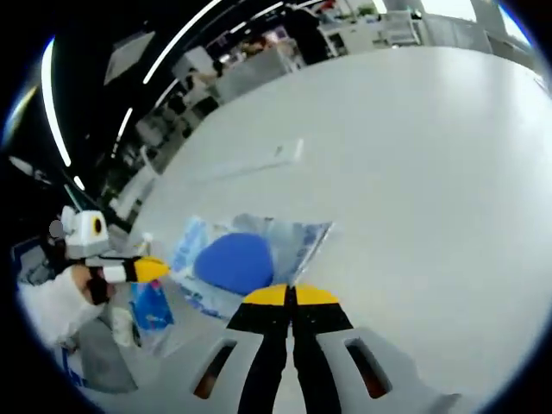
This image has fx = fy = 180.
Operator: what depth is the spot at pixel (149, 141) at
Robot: The spot at pixel (149, 141) is at a depth of 370.3 centimetres.
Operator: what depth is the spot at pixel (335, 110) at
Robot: The spot at pixel (335, 110) is at a depth of 29.6 centimetres.
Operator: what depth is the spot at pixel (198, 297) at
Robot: The spot at pixel (198, 297) is at a depth of 16.6 centimetres.
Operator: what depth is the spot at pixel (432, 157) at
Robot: The spot at pixel (432, 157) is at a depth of 15.4 centimetres.
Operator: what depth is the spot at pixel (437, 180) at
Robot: The spot at pixel (437, 180) is at a depth of 13.9 centimetres.
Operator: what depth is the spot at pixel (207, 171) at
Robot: The spot at pixel (207, 171) is at a depth of 40.8 centimetres.
